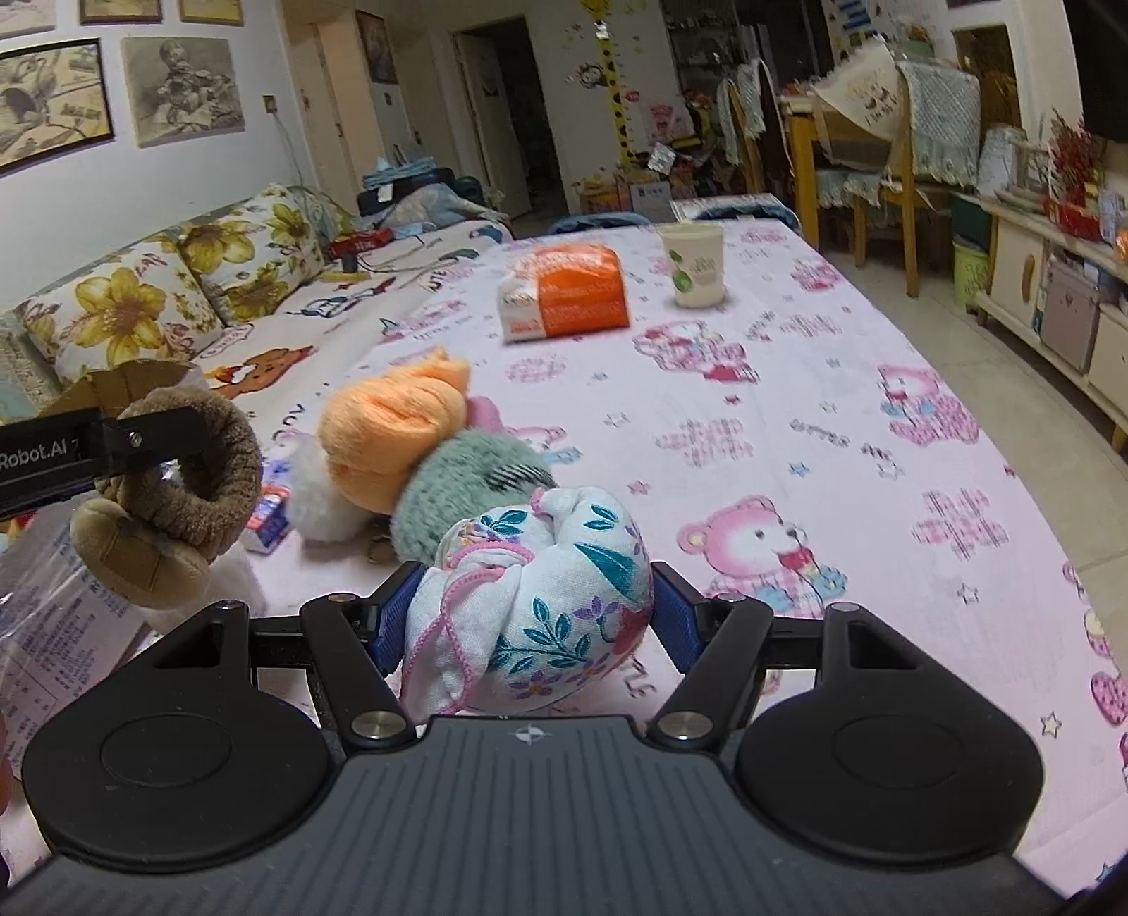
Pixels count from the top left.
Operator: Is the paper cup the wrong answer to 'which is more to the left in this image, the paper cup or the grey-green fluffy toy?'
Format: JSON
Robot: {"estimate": "yes"}
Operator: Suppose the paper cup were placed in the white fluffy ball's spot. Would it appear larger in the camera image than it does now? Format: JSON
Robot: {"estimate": "yes"}
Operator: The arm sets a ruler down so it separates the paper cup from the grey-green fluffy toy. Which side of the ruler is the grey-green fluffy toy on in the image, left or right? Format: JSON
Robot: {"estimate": "left"}
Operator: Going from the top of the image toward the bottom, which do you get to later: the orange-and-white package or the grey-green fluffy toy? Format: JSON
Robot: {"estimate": "the grey-green fluffy toy"}
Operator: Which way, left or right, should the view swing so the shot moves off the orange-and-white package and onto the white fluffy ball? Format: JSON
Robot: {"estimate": "left"}
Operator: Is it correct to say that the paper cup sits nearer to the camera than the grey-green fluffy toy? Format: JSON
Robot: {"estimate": "no"}
